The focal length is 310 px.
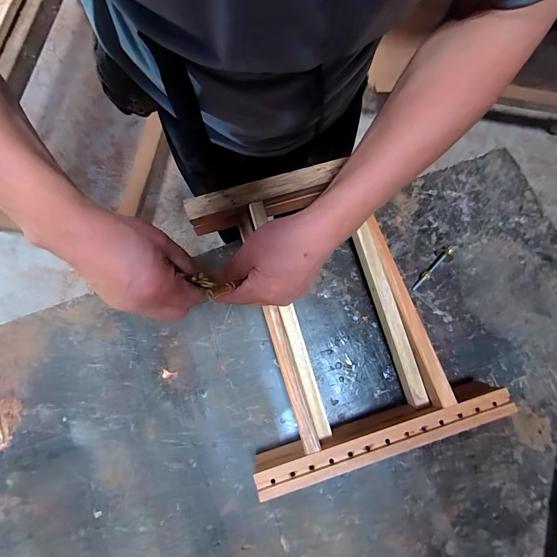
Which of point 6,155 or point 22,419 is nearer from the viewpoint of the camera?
point 6,155

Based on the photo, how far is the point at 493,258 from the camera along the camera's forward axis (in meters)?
0.485

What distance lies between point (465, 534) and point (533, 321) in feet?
1.012

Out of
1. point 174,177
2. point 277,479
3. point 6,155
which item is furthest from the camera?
point 174,177

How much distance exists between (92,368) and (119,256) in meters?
0.265

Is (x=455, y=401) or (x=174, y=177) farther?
(x=174, y=177)

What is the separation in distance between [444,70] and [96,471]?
588mm

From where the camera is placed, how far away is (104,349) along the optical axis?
0.445 metres

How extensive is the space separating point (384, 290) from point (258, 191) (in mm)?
222

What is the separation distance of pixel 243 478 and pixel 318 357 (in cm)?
19.0

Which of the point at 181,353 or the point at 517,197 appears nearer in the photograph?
the point at 181,353

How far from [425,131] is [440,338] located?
1.042ft

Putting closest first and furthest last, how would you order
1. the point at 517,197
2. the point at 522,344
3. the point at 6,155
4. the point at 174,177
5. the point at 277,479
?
1. the point at 6,155
2. the point at 277,479
3. the point at 522,344
4. the point at 517,197
5. the point at 174,177

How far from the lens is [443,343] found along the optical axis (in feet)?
1.507

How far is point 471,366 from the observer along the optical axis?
45.0 centimetres

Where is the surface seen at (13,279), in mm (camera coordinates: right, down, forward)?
(-964, 4, 1132)

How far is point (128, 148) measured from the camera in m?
1.225

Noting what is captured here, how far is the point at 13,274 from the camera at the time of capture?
1.135 meters

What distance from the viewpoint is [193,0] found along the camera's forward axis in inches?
8.50

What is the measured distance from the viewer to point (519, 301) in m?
0.470

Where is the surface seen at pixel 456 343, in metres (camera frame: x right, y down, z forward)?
(0.263, 0.097, 0.458)

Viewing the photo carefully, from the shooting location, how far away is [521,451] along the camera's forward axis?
0.425m

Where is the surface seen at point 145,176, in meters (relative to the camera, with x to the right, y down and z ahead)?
(-0.459, -0.353, 1.070)
